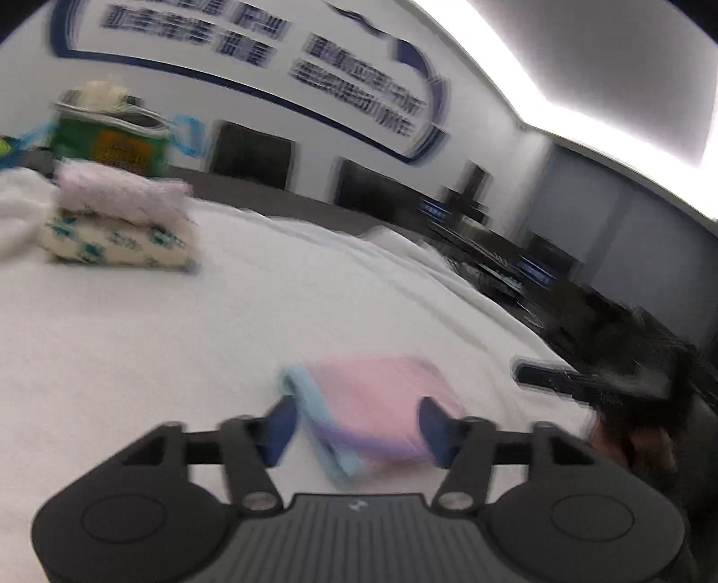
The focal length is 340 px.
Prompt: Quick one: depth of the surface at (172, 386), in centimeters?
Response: 20.6

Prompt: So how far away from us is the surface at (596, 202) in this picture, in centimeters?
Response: 318.4

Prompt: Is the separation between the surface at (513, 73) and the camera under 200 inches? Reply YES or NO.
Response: YES.

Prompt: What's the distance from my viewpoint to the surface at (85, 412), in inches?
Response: 5.9

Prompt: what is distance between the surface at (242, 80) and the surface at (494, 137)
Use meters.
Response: 3.073

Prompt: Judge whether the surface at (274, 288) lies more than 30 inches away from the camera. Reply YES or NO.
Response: NO.

